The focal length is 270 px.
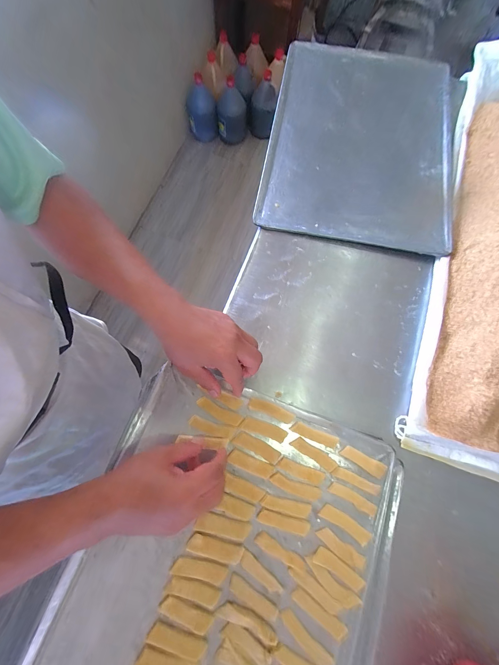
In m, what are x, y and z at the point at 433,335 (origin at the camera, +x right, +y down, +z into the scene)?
(0.286, 0.006, 0.413)

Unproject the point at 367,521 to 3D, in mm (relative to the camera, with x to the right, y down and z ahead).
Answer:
(141, 226, 313)

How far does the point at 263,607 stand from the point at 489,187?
2.301 feet

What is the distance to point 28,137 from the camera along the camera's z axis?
252 millimetres

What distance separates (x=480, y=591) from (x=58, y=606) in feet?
1.628

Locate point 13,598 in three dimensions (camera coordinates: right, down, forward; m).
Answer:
(-0.952, 1.070, 1.047)

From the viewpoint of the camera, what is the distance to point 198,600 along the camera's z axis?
0.292m

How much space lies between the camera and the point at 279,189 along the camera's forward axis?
484 millimetres

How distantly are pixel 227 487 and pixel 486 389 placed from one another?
0.360 metres

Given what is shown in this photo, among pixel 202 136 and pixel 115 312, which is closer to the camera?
pixel 115 312

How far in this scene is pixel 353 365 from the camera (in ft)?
1.309

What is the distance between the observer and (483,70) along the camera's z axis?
56.5 cm

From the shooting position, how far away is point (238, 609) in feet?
0.956

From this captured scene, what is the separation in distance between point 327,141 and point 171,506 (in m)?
0.652

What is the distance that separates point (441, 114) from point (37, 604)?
2026mm

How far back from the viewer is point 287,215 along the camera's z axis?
463mm

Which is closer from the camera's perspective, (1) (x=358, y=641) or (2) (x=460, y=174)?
(1) (x=358, y=641)

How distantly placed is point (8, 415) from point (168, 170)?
5.963 ft

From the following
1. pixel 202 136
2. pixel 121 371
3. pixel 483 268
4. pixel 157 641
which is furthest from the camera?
pixel 202 136

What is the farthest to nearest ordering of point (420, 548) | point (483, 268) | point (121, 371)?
point (121, 371) > point (483, 268) > point (420, 548)

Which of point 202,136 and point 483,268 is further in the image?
point 202,136

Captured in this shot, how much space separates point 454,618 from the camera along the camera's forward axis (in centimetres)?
31.8

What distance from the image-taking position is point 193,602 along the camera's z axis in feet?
0.961
